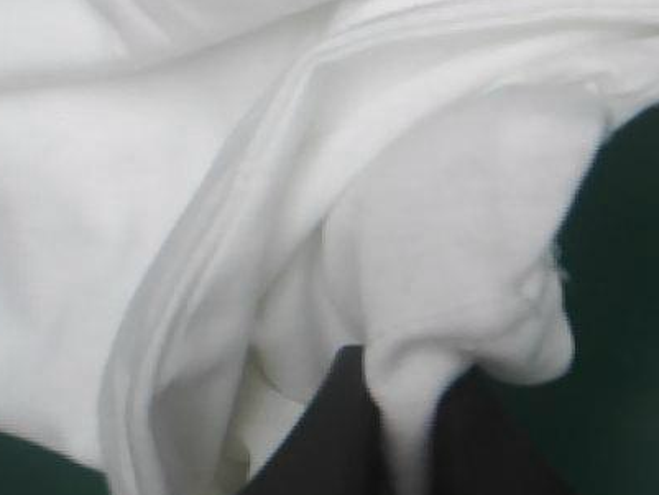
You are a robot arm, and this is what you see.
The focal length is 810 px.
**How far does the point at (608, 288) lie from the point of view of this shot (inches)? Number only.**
7.0

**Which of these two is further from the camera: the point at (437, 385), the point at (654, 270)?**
point at (654, 270)

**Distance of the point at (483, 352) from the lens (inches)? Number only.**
4.4

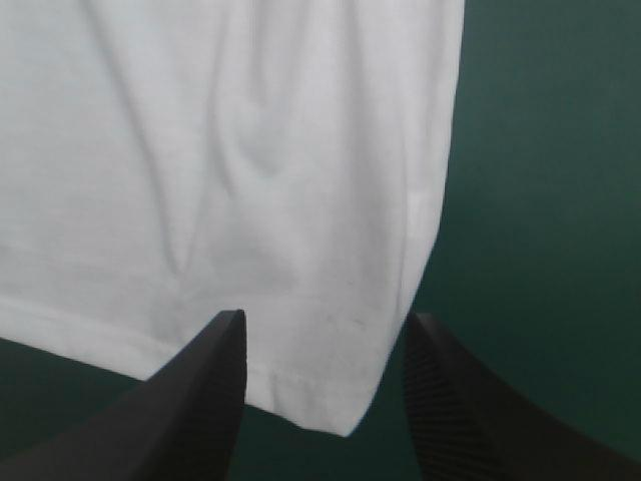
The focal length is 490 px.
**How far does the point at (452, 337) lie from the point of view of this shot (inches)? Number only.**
4.1

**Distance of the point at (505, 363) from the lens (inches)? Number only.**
8.7

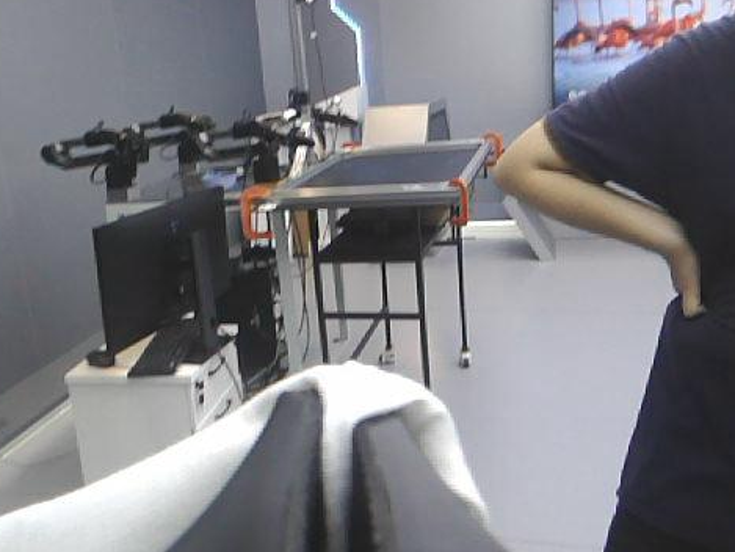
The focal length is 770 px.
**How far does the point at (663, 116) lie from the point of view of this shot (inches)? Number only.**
36.3

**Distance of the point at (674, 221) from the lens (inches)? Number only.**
37.9

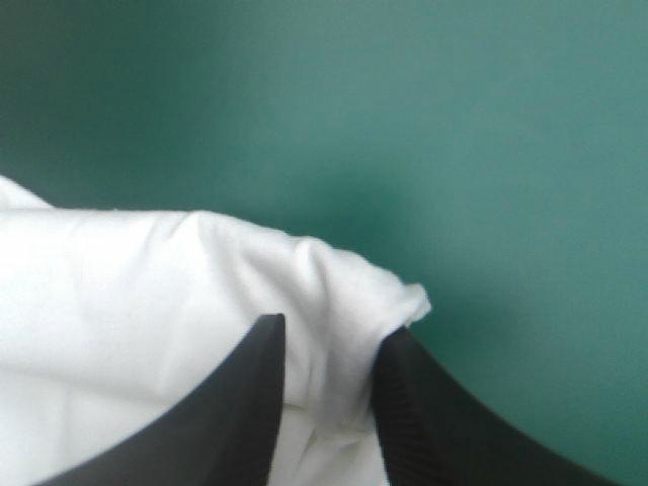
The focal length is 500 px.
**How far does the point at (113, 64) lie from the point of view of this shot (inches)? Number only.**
6.3

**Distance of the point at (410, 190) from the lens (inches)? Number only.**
6.1

